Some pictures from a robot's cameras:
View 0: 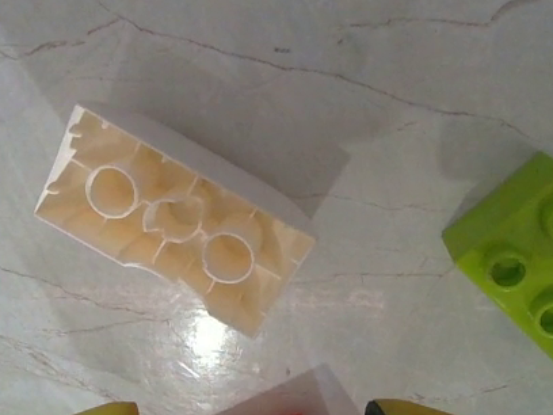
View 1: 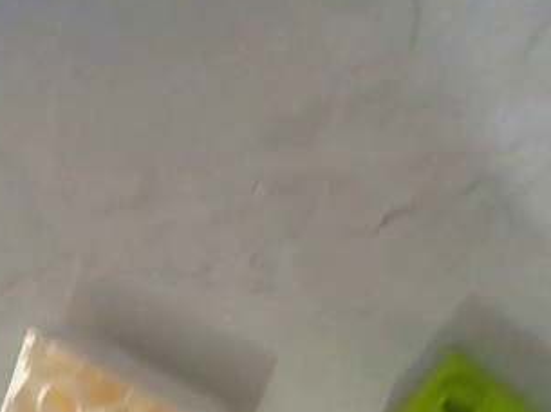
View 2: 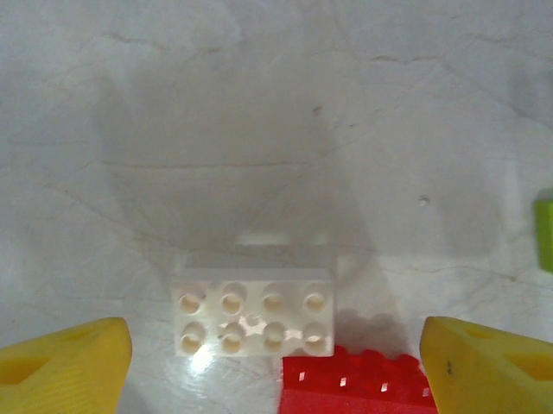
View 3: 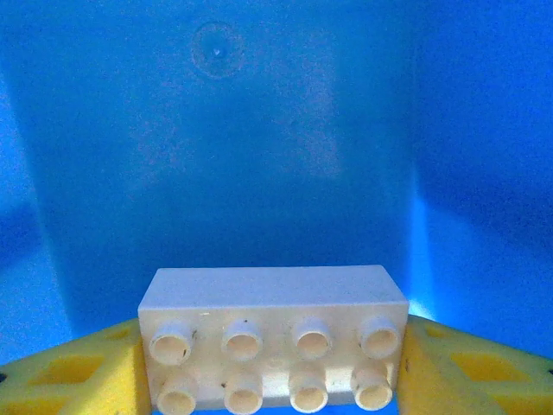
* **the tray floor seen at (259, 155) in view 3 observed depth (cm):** 11.0
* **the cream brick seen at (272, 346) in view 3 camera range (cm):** 8.1
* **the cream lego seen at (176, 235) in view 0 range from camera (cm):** 13.3
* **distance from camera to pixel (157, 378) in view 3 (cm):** 8.2
